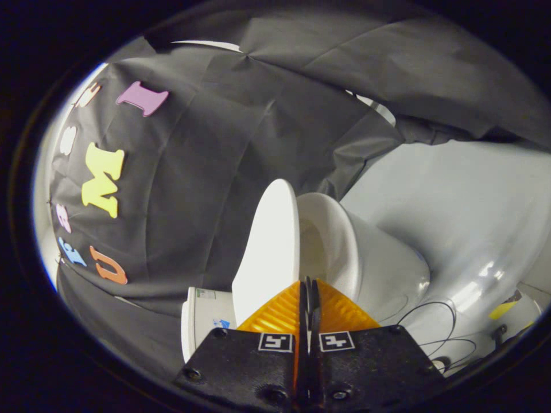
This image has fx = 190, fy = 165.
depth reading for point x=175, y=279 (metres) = 0.99
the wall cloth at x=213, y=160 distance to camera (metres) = 0.84
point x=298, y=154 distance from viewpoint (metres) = 0.94
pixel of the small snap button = not in the image
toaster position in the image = not in frame
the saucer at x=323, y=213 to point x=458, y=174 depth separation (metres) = not in this picture
